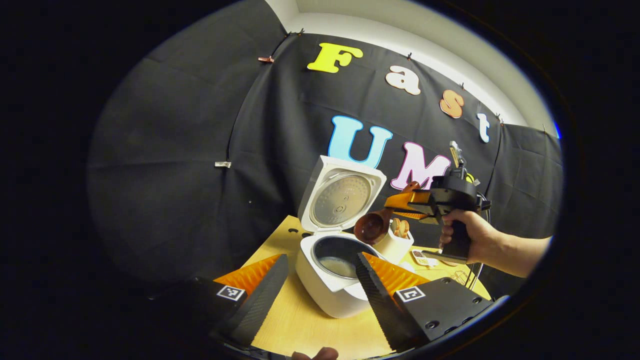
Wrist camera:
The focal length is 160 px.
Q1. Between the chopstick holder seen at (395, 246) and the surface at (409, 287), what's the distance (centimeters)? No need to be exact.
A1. A straight line from the chopstick holder seen at (395, 246) to the surface at (409, 287) would be 57cm long.

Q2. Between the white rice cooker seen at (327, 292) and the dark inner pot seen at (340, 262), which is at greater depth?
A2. From the camera's viewpoint, the farther of the white rice cooker seen at (327, 292) and the dark inner pot seen at (340, 262) is the dark inner pot.

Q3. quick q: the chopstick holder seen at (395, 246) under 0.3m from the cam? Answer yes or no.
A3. no

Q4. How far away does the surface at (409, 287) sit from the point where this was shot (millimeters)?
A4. The depth of the surface at (409, 287) is 69mm.

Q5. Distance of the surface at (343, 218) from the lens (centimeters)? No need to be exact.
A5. Relative to the camera, the surface at (343, 218) sits at a depth of 50cm.

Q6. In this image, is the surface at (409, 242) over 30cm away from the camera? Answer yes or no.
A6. yes

